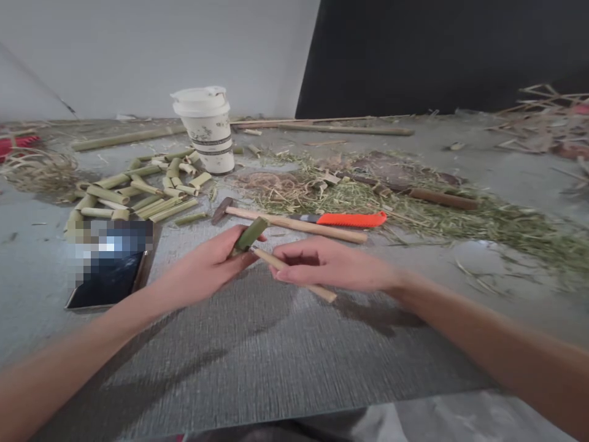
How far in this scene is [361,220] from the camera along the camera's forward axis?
1.180 ft

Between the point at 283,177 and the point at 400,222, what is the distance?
0.25 m

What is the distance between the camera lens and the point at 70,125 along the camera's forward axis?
47.5 cm

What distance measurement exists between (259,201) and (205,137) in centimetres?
17.3

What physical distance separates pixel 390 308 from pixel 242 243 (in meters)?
0.22

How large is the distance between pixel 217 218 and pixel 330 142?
0.45 metres

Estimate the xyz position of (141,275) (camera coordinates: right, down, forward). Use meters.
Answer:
(-0.213, 0.100, 0.239)

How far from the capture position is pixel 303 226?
12.99 inches

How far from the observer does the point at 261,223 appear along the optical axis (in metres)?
0.23

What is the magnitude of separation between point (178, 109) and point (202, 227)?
245mm

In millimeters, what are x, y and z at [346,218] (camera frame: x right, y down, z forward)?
(88, -5, 355)

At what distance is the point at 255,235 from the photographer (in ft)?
0.75

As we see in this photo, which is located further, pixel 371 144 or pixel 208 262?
pixel 371 144

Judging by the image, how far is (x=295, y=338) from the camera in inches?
8.96

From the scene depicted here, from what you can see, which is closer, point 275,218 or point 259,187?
point 275,218

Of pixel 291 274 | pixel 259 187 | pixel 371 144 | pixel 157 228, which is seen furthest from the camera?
pixel 371 144

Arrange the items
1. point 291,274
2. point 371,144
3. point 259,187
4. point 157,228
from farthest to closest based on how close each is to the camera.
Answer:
point 371,144 → point 259,187 → point 157,228 → point 291,274

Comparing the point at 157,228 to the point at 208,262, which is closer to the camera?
the point at 208,262

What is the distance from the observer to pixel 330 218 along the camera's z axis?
34.9 centimetres

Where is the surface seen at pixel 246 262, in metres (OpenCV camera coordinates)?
(-0.056, 0.064, 0.220)

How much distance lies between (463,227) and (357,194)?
19.4 cm

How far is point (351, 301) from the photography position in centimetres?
27.0

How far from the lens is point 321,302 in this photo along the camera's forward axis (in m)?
0.26
